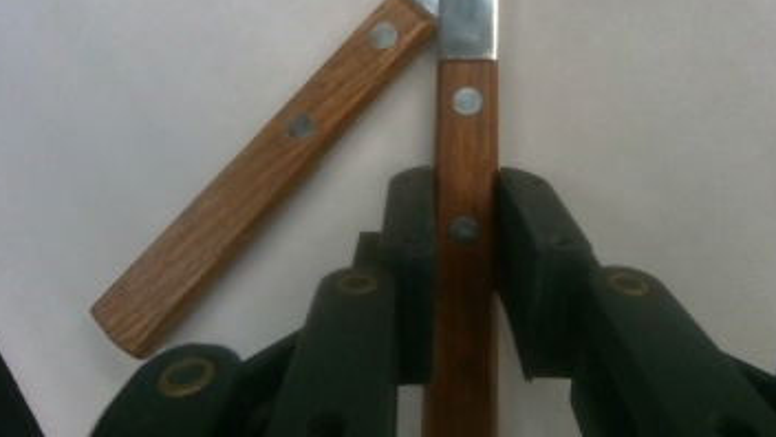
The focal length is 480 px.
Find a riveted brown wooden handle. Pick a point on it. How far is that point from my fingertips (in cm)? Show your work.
Where the fingertips would meet: at (458, 200), depth ≈ 11.2 cm
Riveted brown wooden handle: at (151, 299), depth ≈ 10.2 cm
Ahead = object depth - fingertip depth = 10.2 - 11.2 = -1.0 cm
Right of the fingertips ≈ -6.6 cm
Down from the fingertips ≈ 2.1 cm
Total distance = √(ahead² + right² + down²) = √((-1.0)² + (-6.6)² + 2.1²) = 7.0 cm
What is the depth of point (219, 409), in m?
0.050
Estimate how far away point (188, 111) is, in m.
0.116
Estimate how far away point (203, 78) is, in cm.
11.6
